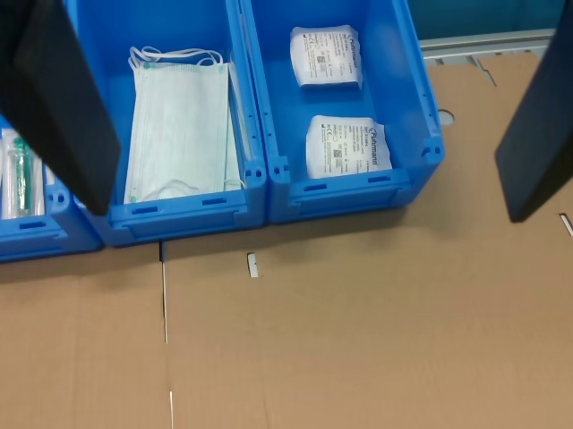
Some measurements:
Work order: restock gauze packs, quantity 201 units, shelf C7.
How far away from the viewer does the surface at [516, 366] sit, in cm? 47.2
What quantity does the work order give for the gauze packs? 201 units
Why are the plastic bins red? The plastic bins are actually blue, not red.
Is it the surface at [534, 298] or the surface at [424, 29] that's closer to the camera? surface at [534, 298]
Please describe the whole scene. Blue plastic bins stand in a row on a brown, cardboard-like surface with a few slits in it. One bin holds face masks with ear loops, another holds two white printed packets, and one at the left edge holds wrapped items. Two dark gripper fingers reach in from the upper left and the right.
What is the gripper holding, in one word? Nothing
